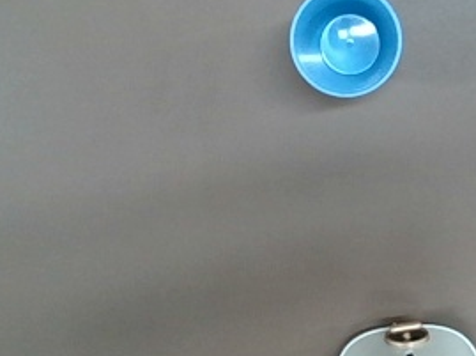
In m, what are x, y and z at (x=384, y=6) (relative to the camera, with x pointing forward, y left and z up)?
(0.510, -0.112, 0.131)

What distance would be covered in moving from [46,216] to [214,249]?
16.2 cm

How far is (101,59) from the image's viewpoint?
0.647 meters

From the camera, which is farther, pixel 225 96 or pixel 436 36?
pixel 225 96

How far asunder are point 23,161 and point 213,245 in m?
0.193

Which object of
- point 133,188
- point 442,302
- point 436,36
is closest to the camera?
point 436,36

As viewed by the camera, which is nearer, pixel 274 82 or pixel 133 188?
pixel 274 82

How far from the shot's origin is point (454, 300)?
621 mm

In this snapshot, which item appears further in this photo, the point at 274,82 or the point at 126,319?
the point at 126,319

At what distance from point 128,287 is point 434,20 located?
1.247ft

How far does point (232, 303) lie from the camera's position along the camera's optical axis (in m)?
0.665

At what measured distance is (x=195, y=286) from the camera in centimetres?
66.9

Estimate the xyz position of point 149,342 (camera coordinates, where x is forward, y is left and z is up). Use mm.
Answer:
(689, 83, -159)

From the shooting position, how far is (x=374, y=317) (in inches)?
25.18

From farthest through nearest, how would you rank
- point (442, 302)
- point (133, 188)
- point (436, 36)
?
point (133, 188)
point (442, 302)
point (436, 36)

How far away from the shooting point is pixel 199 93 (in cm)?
63.6

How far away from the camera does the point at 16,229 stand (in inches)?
27.32

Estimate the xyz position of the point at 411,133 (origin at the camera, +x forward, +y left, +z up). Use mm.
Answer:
(603, -156, 40)

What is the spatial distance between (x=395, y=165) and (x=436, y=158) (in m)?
0.037

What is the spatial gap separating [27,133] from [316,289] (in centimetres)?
30.5

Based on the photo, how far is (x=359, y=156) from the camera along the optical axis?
0.616 m

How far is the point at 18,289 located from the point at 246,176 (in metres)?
0.252

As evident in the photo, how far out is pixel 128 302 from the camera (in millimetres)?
685
